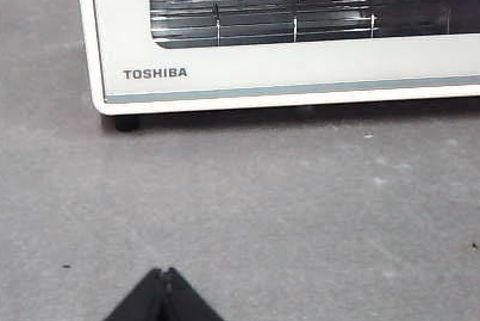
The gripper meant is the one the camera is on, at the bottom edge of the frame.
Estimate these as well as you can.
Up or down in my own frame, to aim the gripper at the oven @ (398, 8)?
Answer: It's up.
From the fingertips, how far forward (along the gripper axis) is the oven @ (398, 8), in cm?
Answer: Roughly 24.7 cm ahead of the tips.
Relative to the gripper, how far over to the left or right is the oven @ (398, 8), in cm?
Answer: Around 14.5 cm to the right.
